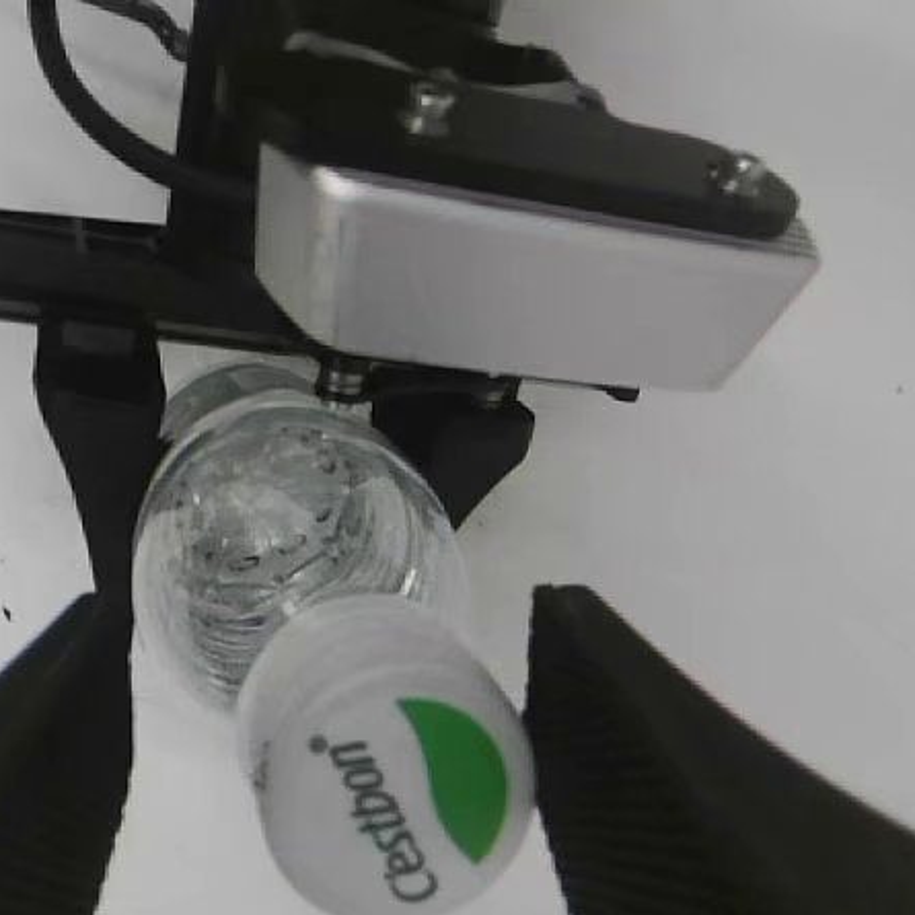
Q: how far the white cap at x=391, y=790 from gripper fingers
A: 1.9 cm
